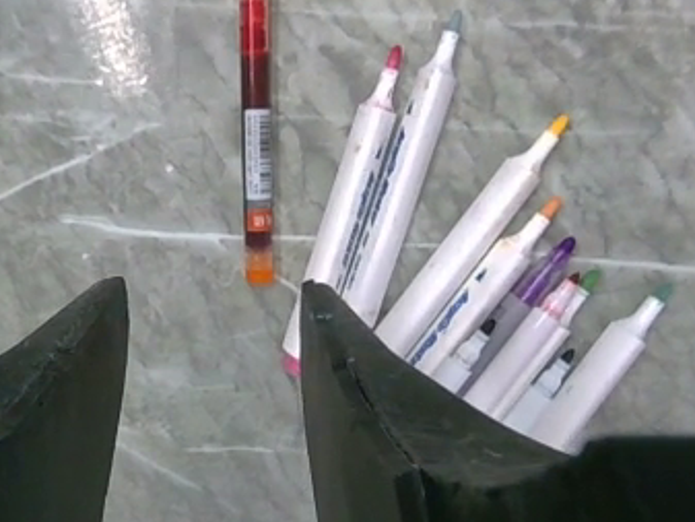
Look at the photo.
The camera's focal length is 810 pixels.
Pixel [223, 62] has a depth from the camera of 267 millimeters.
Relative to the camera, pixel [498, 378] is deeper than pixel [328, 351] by 160 millimeters.
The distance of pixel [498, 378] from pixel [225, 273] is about 95 millimeters.
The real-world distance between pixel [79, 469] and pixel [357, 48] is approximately 192 millimeters.
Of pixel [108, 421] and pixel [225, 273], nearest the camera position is pixel [108, 421].
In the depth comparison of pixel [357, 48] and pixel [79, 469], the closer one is pixel [79, 469].
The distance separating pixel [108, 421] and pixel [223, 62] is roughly 168 millimeters.
